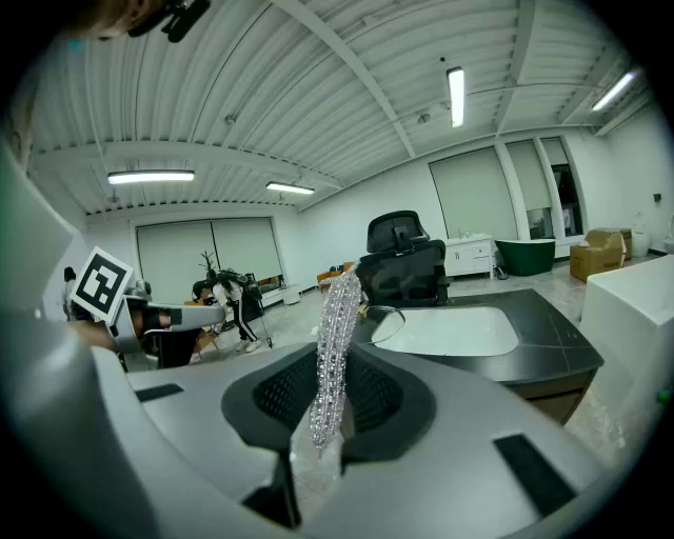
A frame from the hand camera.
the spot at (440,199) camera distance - 291.3 centimeters
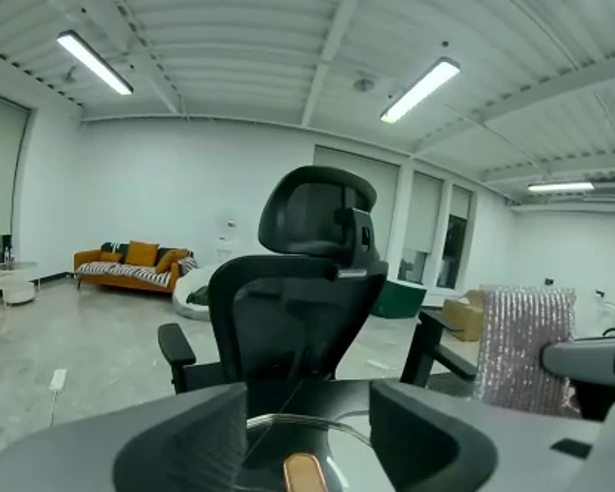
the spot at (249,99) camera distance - 291.8 centimeters
